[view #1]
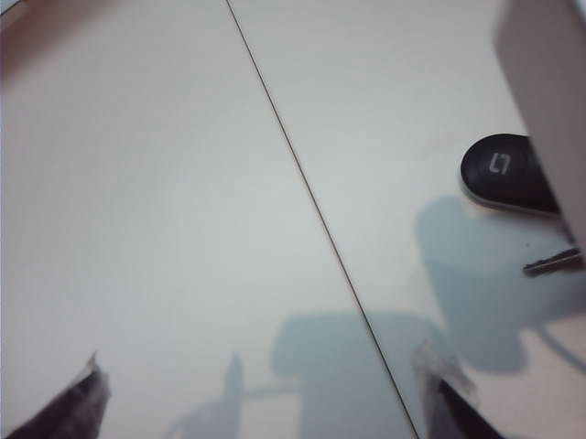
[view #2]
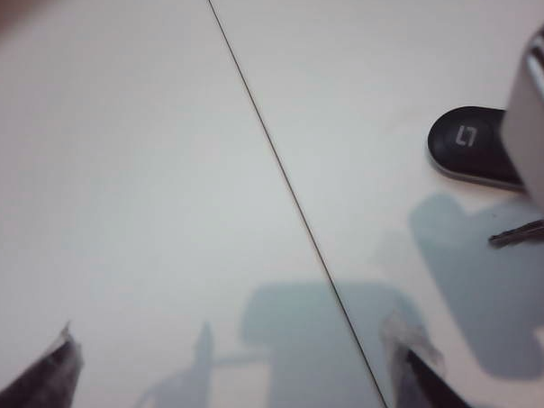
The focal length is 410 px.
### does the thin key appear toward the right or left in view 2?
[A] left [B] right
[B]

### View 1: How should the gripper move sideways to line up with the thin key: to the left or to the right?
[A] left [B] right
[B]

